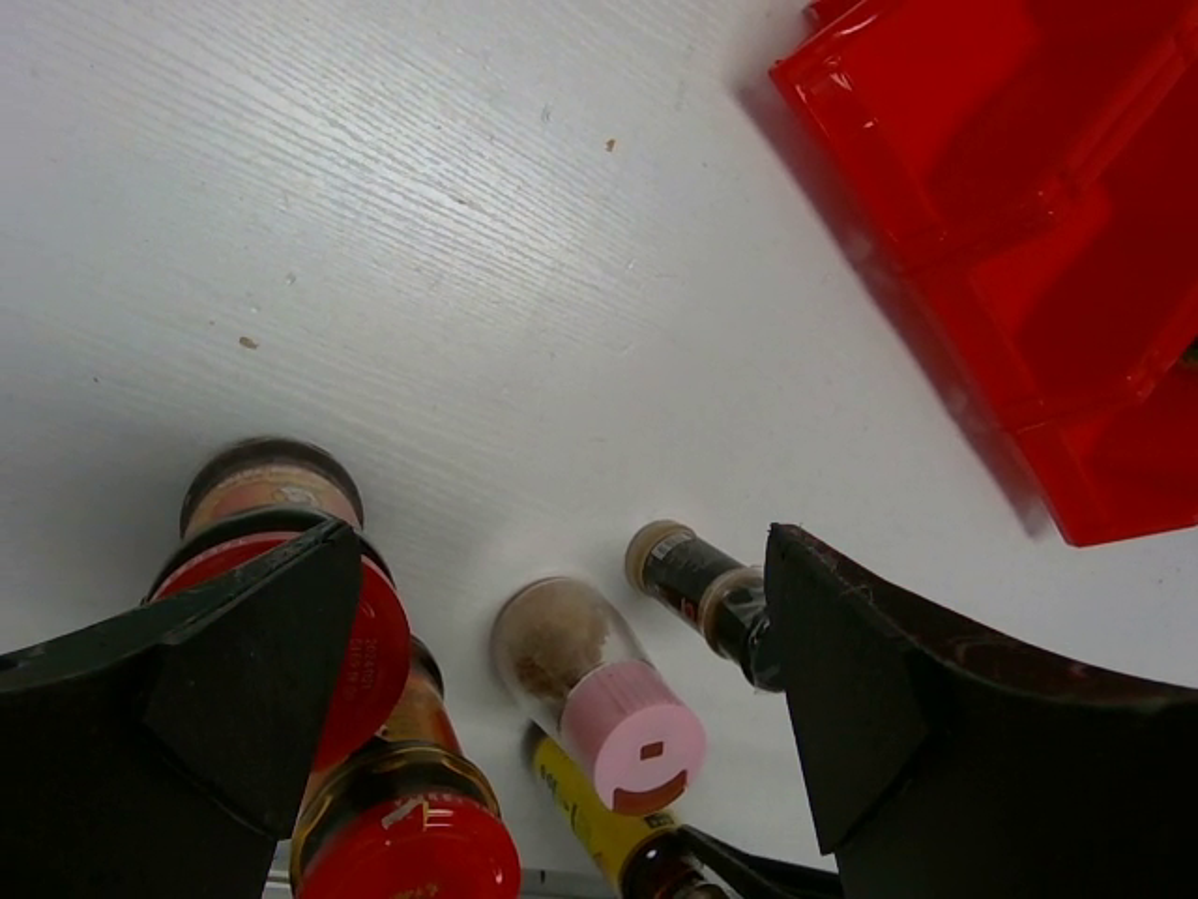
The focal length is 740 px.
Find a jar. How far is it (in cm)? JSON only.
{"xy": [571, 663], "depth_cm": 29.9}
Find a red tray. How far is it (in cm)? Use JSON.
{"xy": [1013, 139], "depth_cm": 35.4}
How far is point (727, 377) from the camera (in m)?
0.371
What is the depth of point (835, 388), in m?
0.399
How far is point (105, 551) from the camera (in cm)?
28.1
